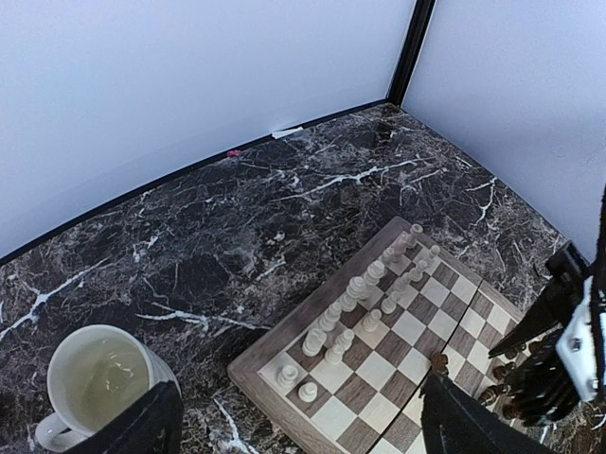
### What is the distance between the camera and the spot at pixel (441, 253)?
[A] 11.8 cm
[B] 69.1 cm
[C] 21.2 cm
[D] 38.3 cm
[D]

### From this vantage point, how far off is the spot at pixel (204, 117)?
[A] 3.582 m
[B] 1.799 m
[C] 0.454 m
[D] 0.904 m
[C]

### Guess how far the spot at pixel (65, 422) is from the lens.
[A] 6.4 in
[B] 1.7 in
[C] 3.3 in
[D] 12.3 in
[A]

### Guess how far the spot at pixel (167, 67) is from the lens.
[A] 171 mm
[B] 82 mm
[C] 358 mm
[C]

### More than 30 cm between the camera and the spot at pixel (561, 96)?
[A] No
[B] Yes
[B]

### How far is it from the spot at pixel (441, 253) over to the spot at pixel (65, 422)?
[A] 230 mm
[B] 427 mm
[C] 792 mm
[B]

